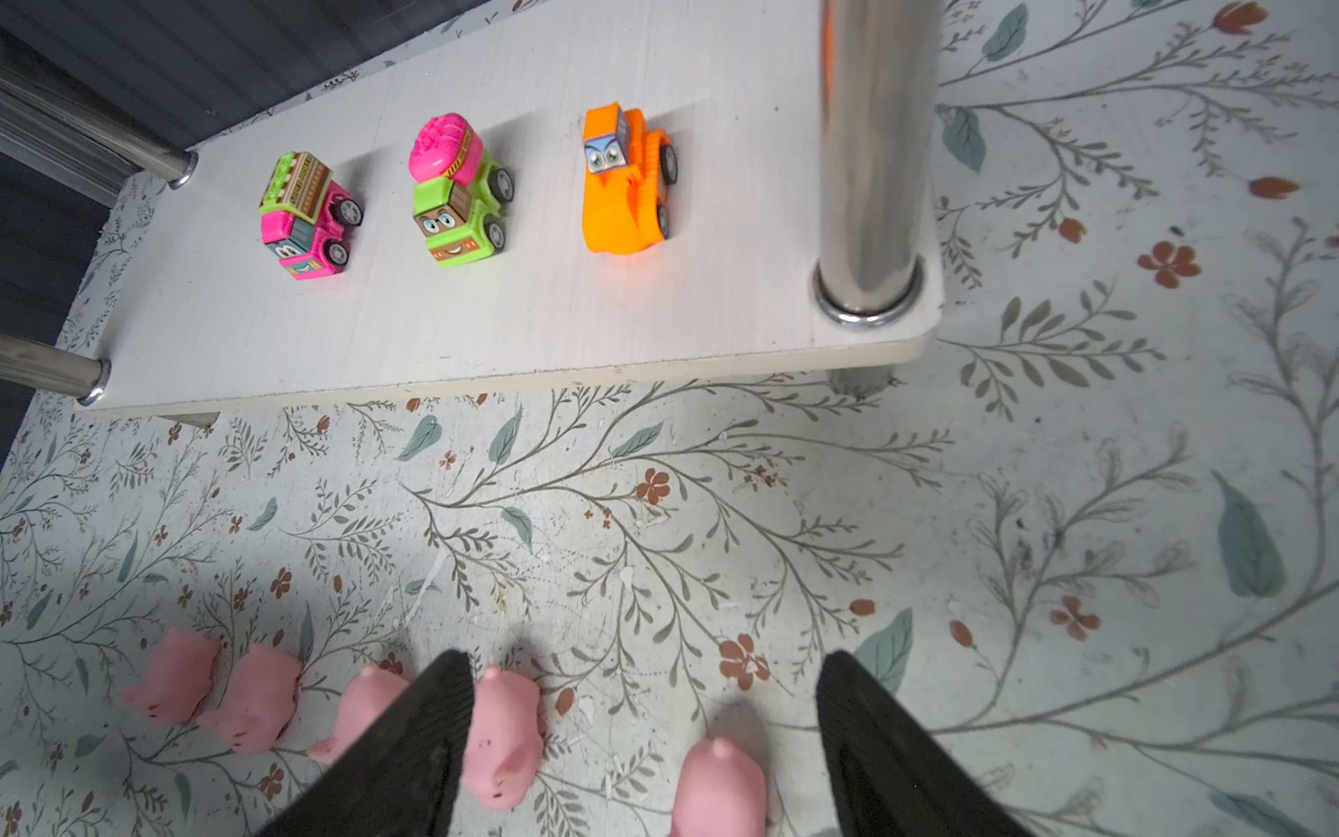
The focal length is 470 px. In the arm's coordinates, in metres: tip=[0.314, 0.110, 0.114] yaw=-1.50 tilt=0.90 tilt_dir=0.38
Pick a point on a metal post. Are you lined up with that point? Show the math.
Metal post: at (870, 145)
Where the gripper would land, going straight down: (736, 641)
Gap right in the picture ≈ 0.055 m
Gap up in the picture ≈ 0.084 m
Picture right, in the arm's axes = (cos(yaw), sin(yaw)) = (cos(-1.50), sin(-1.50)) = (0.071, -0.997)
Picture up, in the arm's axes = (-sin(yaw), cos(yaw)) = (0.997, 0.071)
Move = gap right * picture right + gap up * picture up = 0.055 * (0.071, -0.997) + 0.084 * (0.997, 0.071) = (0.088, -0.049) m
New position = tip + move = (0.314, 0.110) + (0.088, -0.049) = (0.402, 0.061) m
Distance to move = sqrt(0.088^2 + (-0.049)^2) = 0.101 m
Lined up (within 0.02 m)? 0.101 >= 0.02, so no
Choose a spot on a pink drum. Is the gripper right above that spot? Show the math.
Pink drum: at (444, 148)
Where the gripper would land, going straight down: (736, 641)
Gap right in the picture ≈ -0.079 m
Gap up in the picture ≈ 0.167 m
Picture right, in the arm's axes = (cos(yaw), sin(yaw)) = (cos(-1.50), sin(-1.50)) = (0.071, -0.997)
Picture up, in the arm's axes = (-sin(yaw), cos(yaw)) = (0.997, 0.071)
Move = gap right * picture right + gap up * picture up = -0.079 * (0.071, -0.997) + 0.167 * (0.997, 0.071) = (0.161, 0.091) m
New position = tip + move = (0.314, 0.110) + (0.161, 0.091) = (0.475, 0.201) m
Distance to move = sqrt(0.161^2 + 0.091^2) = 0.185 m
Lined up (within 0.02 m)? 0.185 >= 0.02, so no
